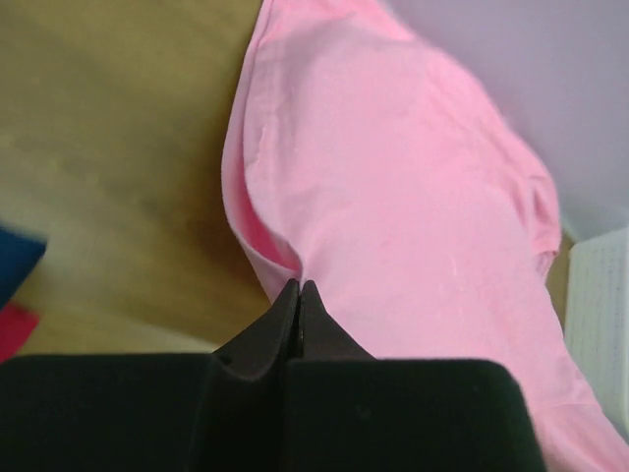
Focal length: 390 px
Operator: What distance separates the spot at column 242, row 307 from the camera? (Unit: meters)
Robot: ~0.310 meters.
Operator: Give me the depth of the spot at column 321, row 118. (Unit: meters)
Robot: ~0.348 meters.
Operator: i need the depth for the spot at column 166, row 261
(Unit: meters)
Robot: ~0.278 meters.
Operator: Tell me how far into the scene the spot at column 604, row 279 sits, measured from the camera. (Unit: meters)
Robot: ~0.636 meters.
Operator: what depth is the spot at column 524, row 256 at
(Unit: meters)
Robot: ~0.533 meters.
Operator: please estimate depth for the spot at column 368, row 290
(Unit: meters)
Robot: ~0.349 meters.
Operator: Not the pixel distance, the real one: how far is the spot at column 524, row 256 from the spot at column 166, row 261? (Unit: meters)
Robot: ~0.472 meters.
